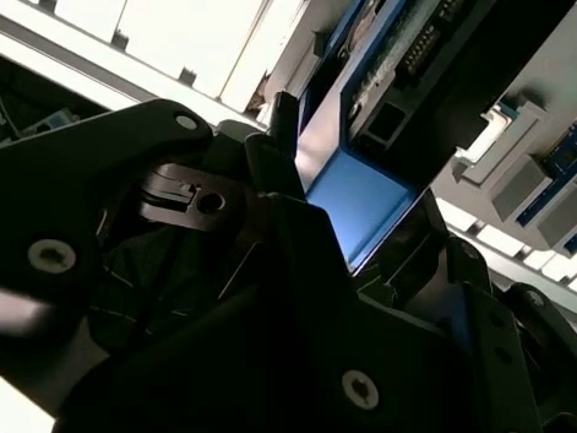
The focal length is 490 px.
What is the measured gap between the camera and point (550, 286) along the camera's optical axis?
1.073 ft

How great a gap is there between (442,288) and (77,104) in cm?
120.9

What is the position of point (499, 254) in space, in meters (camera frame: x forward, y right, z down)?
(0.315, 0.138, 0.025)

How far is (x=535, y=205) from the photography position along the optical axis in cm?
25.6

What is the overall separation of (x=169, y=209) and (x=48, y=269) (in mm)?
44

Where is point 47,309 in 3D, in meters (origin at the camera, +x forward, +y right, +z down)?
(0.062, -0.030, 0.012)

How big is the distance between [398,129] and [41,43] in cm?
23.1

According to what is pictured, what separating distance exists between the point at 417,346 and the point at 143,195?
6.3cm

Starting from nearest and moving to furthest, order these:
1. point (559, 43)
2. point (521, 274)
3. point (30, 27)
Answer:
1. point (559, 43)
2. point (30, 27)
3. point (521, 274)

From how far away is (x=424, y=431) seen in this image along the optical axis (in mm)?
70

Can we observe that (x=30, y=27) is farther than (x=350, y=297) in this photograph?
Yes

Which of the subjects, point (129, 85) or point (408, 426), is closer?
point (408, 426)

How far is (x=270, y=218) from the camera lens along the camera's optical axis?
0.093 metres

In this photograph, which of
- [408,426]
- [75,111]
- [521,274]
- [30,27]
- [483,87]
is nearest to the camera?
[408,426]

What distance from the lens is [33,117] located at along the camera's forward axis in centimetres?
117.5

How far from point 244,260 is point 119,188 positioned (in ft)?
0.092

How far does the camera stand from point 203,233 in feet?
0.368

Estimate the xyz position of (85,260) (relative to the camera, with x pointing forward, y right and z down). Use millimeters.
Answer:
(67, -28, 6)

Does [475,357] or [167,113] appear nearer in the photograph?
[475,357]

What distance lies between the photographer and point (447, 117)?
0.104 meters

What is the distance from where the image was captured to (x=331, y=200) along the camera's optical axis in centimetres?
11.6

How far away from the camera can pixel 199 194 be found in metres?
0.108

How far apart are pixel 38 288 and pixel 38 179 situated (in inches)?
0.86
